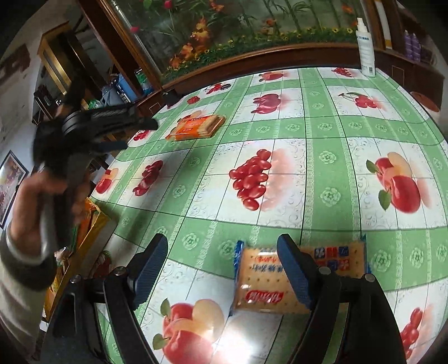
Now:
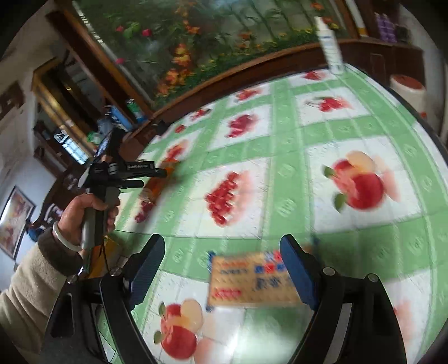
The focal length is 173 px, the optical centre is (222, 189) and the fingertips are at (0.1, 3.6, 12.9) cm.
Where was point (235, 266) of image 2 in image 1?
[273, 261]
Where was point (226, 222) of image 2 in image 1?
[257, 205]
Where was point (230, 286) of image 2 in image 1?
[267, 287]
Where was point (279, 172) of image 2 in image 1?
[318, 157]
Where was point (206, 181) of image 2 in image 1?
[229, 154]
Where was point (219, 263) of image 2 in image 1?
[251, 256]
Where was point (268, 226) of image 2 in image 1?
[310, 216]
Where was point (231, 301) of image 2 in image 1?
[267, 305]
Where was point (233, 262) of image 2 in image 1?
[271, 257]
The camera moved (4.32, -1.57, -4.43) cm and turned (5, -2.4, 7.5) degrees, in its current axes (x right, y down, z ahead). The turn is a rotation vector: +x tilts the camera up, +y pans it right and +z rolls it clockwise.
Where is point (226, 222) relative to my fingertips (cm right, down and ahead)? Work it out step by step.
Same point in image 1: (257, 205)
Lens distortion: small
Corrected for the turn = (257, 205) rotated by (-5, 2.4, -7.5) degrees = (268, 215)
Parallax in x = 268 - 226 = 42 px
Pixels from centre = 268 - 222 = 46 px
Depth = (focal length · move right - pixels from centre · move ahead) / parallax = (173 · 4.32 - 46 · (-4.43)) / 42 = (747.36 - (-203.78)) / 42 = 951.14 / 42 = 22.6 cm
Right of the camera = (x - centre x) · depth / focal length = (226 - 222) · 22.6 / 173 = 0.5 cm
Down from the camera = (y - centre y) · depth / focal length = (222 - 189) · 22.6 / 173 = 4.3 cm
From the fingertips = (right, down, depth) - fingertips = (0.5, 4.3, 22.6) - (0.1, 3.6, 12.9) = (0.4, 0.7, 9.7) cm
Would the fingertips close on that exact spot? no
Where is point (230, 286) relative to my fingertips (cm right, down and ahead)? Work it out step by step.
Same point in image 1: (267, 287)
Lens distortion: too large to triangulate
Depth by eye ≈ 14.8 cm
Right of the camera ≈ 0.9 cm
Down from the camera ≈ 9.4 cm
From the fingertips = (right, down, depth) - fingertips = (0.9, 9.4, 14.8) - (0.1, 3.6, 12.9) = (0.8, 5.8, 1.9) cm
Would the fingertips close on that exact spot? no
